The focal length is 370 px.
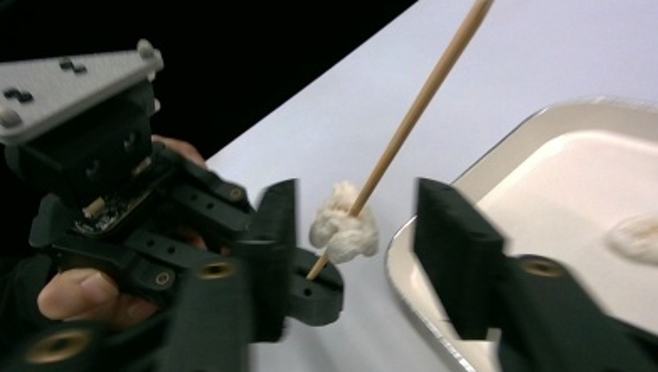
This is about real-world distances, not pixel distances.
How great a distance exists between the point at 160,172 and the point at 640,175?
0.223 m

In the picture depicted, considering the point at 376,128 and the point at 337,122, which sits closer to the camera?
the point at 376,128

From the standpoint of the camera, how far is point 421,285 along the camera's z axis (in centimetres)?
19.0

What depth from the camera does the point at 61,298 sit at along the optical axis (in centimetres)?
14.7

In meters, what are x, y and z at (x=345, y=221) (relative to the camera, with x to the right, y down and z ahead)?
(0.004, 0.009, 0.094)

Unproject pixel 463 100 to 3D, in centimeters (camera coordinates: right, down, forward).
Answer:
(10.7, -6.8, 29.1)

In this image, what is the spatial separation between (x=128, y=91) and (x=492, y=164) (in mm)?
186

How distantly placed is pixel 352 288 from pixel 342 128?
186 millimetres

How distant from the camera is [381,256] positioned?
22.0 centimetres

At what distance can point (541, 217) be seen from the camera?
0.596 ft

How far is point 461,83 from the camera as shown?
30.9 centimetres

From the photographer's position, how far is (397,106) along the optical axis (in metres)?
0.334

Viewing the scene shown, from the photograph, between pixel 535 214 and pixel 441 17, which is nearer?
pixel 535 214

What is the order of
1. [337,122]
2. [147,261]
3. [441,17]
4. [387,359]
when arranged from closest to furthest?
[147,261] < [387,359] < [337,122] < [441,17]

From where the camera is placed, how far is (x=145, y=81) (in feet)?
0.478

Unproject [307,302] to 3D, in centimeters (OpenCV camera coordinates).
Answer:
(-0.8, 4.2, 13.2)

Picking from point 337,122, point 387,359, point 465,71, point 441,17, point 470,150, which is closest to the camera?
point 387,359

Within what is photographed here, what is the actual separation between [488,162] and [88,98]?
0.193 metres

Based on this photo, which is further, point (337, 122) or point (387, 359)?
point (337, 122)

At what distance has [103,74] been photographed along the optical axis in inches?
5.12

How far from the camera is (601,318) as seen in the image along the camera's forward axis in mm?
55

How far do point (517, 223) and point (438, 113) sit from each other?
13.3 cm

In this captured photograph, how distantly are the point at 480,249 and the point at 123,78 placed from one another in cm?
13.0
